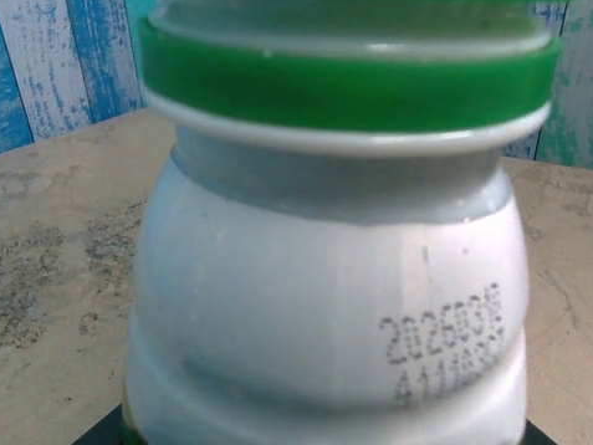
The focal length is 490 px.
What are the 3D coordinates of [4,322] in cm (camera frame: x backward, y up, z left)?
(-30.3, -6.2, 18.2)

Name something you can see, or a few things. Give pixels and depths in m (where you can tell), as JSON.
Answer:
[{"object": "white bottle", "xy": [326, 339], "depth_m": 0.050}, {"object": "green collar ring", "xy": [344, 91]}]

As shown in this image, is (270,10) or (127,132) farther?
(127,132)

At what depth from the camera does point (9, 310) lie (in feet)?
1.029

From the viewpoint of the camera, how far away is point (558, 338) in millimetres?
281

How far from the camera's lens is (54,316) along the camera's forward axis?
1.010 ft

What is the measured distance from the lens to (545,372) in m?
0.257

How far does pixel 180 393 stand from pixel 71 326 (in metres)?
0.276

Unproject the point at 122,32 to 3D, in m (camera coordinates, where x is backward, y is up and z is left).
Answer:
(-0.719, 0.278, 0.256)

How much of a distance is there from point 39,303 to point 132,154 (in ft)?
0.948

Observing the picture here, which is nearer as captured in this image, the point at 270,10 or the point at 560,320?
the point at 270,10

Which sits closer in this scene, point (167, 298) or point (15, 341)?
point (167, 298)

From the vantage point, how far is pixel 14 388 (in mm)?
254

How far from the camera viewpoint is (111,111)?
0.729m

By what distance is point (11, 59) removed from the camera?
1.938ft

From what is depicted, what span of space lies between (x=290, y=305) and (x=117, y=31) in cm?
76.7

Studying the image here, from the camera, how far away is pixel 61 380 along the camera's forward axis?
259 mm
